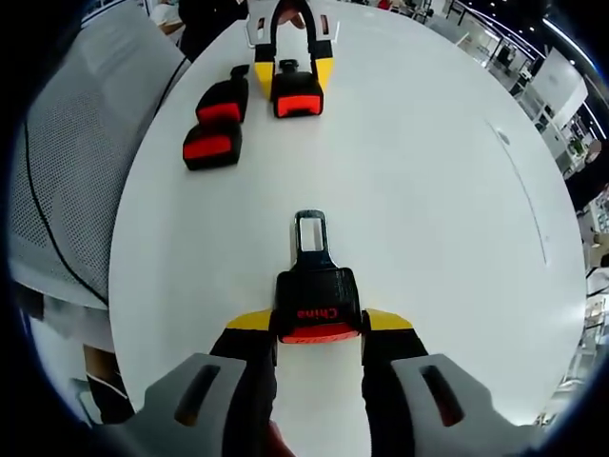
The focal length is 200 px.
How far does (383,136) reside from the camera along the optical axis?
0.620ft

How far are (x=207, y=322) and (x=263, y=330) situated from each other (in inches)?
2.71

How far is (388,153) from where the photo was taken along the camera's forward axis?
7.13 inches

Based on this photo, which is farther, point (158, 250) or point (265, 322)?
point (158, 250)

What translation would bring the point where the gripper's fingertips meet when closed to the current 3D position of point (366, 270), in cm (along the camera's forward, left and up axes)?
(1.5, -3.6, 3.0)

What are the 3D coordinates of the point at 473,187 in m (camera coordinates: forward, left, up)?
(0.179, -0.192, 0.048)

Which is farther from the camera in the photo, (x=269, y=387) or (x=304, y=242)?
(x=304, y=242)

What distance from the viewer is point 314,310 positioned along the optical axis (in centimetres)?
10.9

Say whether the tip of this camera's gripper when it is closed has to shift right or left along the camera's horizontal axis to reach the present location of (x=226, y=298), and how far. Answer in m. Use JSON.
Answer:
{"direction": "left", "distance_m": 0.064}

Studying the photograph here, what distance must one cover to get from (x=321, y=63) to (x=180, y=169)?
18.2cm

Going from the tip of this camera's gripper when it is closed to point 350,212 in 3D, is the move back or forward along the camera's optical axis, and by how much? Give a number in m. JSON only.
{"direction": "forward", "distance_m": 0.030}

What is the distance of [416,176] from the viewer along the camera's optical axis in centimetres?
17.4

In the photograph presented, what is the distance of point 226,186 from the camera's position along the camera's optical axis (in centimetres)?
15.8

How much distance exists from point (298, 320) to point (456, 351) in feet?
0.485

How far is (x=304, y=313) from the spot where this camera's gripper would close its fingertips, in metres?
0.022

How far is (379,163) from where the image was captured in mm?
175

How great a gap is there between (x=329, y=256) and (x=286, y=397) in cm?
11.0

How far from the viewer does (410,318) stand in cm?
13.0

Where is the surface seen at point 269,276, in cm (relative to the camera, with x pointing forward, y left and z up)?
(13.6, 2.9, -3.4)

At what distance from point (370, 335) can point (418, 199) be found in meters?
0.135

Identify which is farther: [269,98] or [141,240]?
[269,98]

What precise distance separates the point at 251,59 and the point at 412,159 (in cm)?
31.3

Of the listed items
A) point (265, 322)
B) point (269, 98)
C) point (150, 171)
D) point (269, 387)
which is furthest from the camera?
point (269, 98)

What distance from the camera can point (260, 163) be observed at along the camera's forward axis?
6.59 inches

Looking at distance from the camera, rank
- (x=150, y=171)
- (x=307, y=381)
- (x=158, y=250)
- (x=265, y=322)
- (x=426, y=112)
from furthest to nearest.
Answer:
(x=426, y=112), (x=150, y=171), (x=158, y=250), (x=307, y=381), (x=265, y=322)

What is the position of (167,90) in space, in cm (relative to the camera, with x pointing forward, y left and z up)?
(20.9, 23.8, 22.6)

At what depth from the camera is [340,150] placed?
0.177 m
